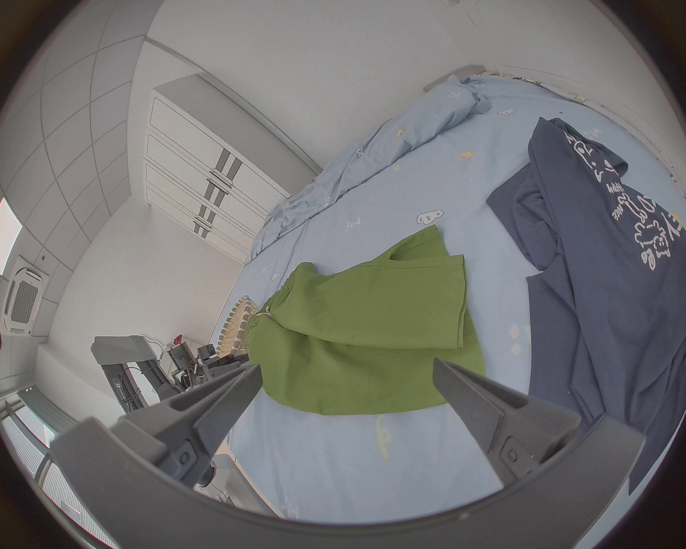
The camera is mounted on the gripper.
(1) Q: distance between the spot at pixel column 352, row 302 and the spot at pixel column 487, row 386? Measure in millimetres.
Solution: 244 millimetres.
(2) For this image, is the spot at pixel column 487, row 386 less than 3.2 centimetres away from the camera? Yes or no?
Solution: No.
